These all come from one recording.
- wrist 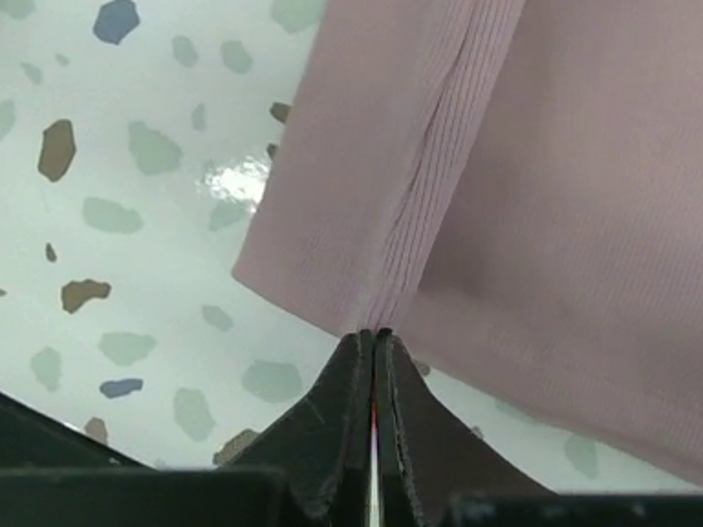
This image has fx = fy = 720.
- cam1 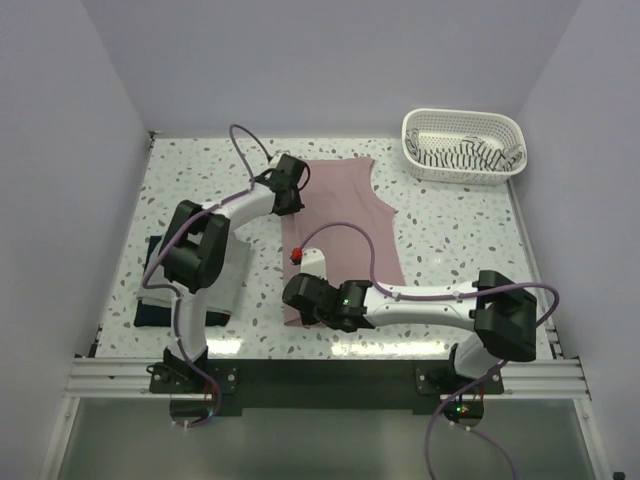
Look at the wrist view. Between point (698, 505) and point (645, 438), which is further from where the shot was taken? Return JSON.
{"estimate": "point (645, 438)"}
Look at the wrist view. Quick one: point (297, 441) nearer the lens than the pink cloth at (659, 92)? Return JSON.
{"estimate": true}
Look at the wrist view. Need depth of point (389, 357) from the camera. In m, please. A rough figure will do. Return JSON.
{"estimate_m": 0.13}
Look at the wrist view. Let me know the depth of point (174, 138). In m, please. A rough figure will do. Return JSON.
{"estimate_m": 0.22}
